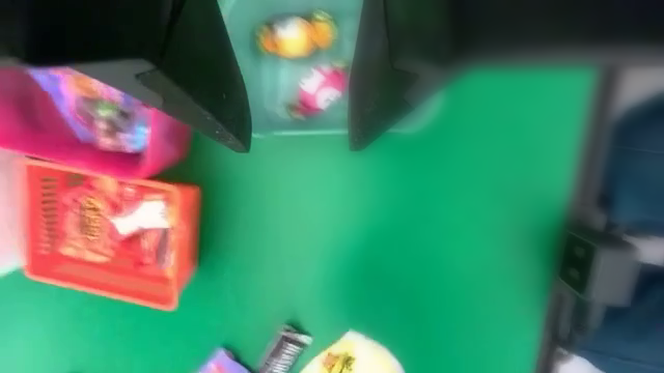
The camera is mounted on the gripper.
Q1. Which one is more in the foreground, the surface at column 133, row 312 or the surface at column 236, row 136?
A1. surface at column 236, row 136

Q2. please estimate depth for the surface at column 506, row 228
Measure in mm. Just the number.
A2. 289

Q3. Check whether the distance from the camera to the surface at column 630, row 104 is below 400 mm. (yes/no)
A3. yes

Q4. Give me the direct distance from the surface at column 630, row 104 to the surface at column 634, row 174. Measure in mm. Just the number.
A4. 57

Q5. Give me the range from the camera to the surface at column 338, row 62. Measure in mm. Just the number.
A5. 270

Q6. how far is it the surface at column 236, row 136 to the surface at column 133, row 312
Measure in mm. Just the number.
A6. 371

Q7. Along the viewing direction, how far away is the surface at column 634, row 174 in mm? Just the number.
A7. 271

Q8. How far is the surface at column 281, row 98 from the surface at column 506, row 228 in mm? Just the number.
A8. 225

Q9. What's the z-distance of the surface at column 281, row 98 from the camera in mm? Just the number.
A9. 296

